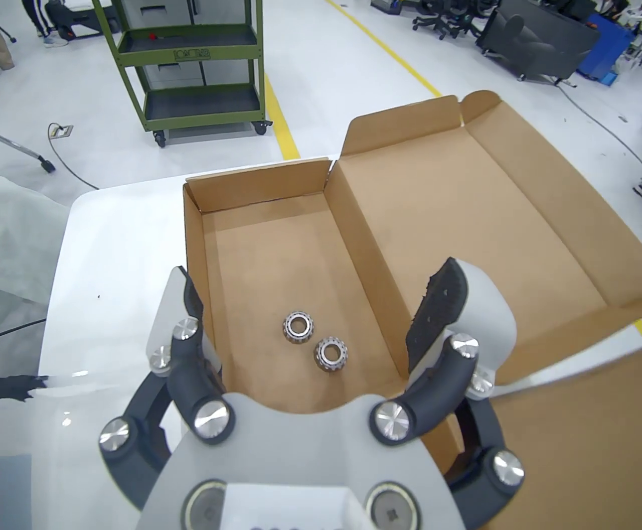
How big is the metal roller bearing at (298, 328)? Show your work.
Physical size ≈ 3.7 cm
Opposite edges: (298, 311), (298, 343)
Size in the image = 343 - 311 = 32 px
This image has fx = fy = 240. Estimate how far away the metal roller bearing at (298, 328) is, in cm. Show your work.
Depth = focal length · physical size / size in the image = 240 · 3.7 / 32 = 27.8 cm
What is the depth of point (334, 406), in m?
0.26
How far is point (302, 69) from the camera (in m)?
1.88
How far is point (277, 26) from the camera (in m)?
2.29
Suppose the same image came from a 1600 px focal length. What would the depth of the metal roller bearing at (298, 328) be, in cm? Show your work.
Depth = focal length · physical size / size in the image = 1600 · 3.7 / 32 = 185.0 cm
